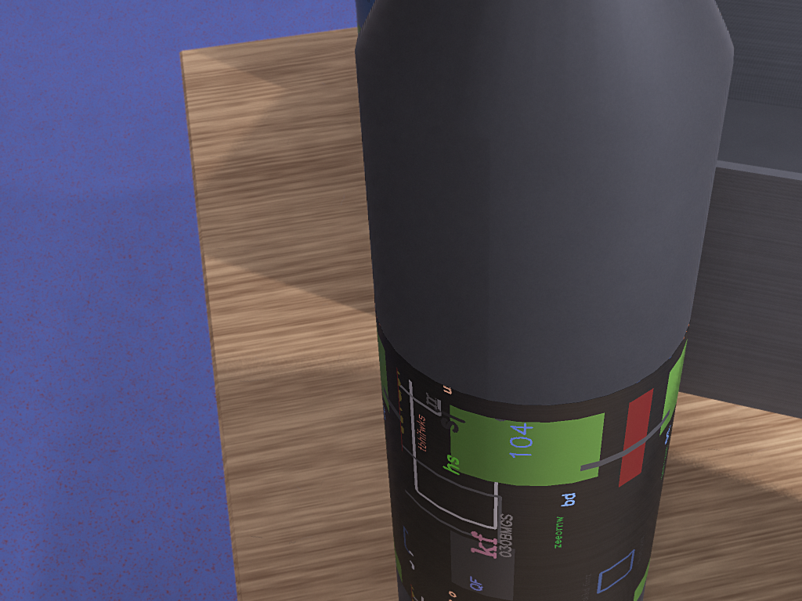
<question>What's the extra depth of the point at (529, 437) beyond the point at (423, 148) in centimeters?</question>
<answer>~4.5 centimeters.</answer>
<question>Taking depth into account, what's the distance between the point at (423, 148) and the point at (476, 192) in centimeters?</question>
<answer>~1.5 centimeters.</answer>
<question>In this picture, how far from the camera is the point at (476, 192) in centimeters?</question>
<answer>~23.9 centimeters.</answer>
